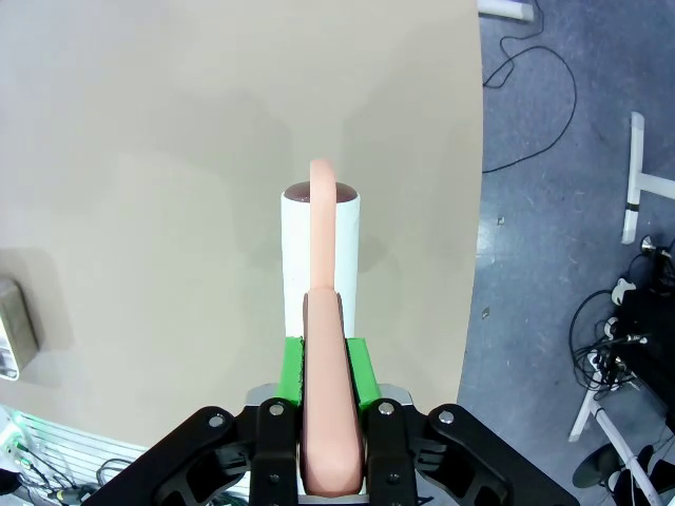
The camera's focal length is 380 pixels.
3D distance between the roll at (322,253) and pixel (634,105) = 135.0 centimeters.
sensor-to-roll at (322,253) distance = 16.5 centimeters.
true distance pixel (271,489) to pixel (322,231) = 11.1 centimeters.
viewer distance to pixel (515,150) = 100.9 centimeters.
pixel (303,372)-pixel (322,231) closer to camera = Pixel (303,372).
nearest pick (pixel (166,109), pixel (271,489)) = Pixel (271,489).
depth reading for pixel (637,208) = 100.4 centimeters.
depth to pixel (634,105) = 92.8 centimeters.
